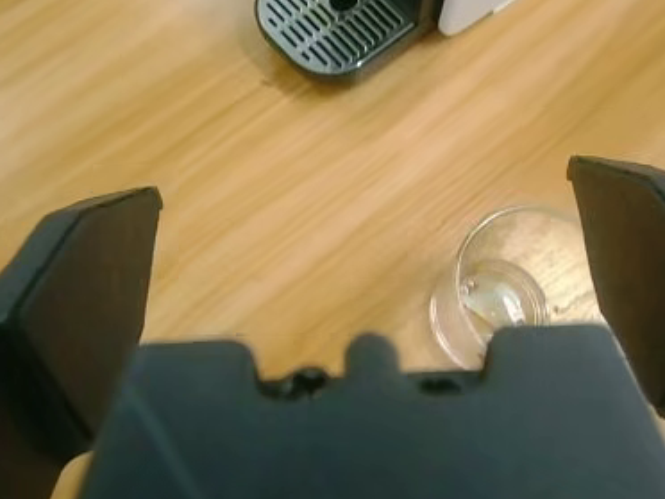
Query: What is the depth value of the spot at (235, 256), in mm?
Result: 308 mm
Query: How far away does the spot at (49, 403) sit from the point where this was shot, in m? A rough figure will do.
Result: 0.08 m
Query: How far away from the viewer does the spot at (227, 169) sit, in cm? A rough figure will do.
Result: 32 cm
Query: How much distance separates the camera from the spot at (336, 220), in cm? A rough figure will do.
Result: 31 cm
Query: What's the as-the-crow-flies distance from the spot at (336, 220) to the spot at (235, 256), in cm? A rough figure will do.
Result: 6 cm
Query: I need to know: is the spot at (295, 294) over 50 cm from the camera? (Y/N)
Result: N
